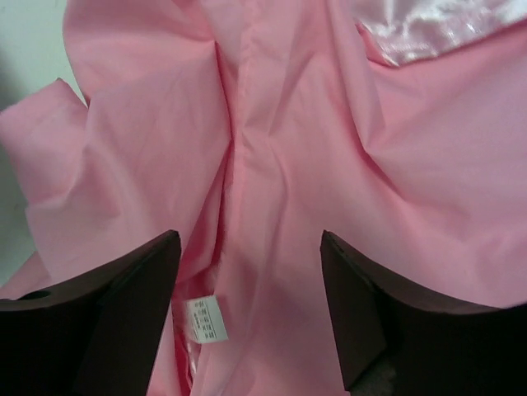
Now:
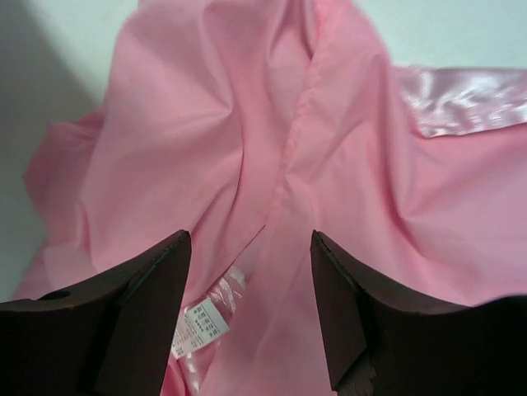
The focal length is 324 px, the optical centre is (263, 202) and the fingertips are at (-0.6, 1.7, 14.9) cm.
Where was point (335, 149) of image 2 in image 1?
[292, 91]
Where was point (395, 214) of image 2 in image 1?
[362, 151]
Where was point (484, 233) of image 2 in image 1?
[467, 159]
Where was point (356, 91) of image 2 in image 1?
[298, 20]
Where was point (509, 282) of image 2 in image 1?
[502, 215]
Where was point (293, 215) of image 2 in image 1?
[259, 174]
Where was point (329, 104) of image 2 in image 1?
[274, 40]
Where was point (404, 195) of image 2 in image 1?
[367, 127]
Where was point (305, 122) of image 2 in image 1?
[252, 65]
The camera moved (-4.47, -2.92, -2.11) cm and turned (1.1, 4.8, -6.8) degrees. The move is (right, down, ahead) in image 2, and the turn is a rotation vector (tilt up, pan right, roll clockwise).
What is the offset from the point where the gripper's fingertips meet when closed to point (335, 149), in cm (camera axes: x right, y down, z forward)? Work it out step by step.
Same point in image 1: (292, 91)
Lens distortion: small
With the camera's turn undone = (292, 91) rotated by (-1.1, -4.8, 6.8) degrees = (277, 101)
Shift in x = 277 - 335 = -58 px
Pixels from centre = 277 - 263 = 14 px
Depth = (focal length * move right - pixels from centre * move ahead) / shift = (324 * (-4.47) - 14 * (-2.11)) / (-58) = (-1448.28 - (-29.54)) / (-58) = -1418.74 / (-58) = 24.5 cm
Right of the camera = (x - centre x) * depth / focal length = (335 - 263) * 24.5 / 324 = 5.4 cm
Down from the camera = (y - centre y) * depth / focal length = (149 - 202) * 24.5 / 324 = -4.0 cm
Offset = (right, down, depth) - fingertips = (5.4, -4.0, 24.5) - (-0.6, 1.7, 14.9) = (6.0, -5.7, 9.6) cm
Would the fingertips close on that exact spot? no
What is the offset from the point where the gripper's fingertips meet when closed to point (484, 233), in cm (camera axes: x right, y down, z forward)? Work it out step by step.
Same point in image 1: (467, 159)
Lens distortion: small
With the camera's turn undone = (467, 159) rotated by (-1.1, -4.8, 6.8) degrees = (434, 189)
Shift in x = 434 - 484 = -50 px
Pixels from centre = 434 - 263 = 171 px
Depth = (focal length * move right - pixels from centre * move ahead) / shift = (324 * (-4.47) - 171 * (-2.11)) / (-50) = (-1448.28 - (-360.81)) / (-50) = -1087.47 / (-50) = 21.7 cm
Right of the camera: about 15.0 cm
Down from the camera: about 2.1 cm
Offset = (right, down, depth) - fingertips = (15.0, 2.1, 21.7) - (-0.6, 1.7, 14.9) = (15.6, 0.4, 6.8) cm
Would the fingertips close on that exact spot? no
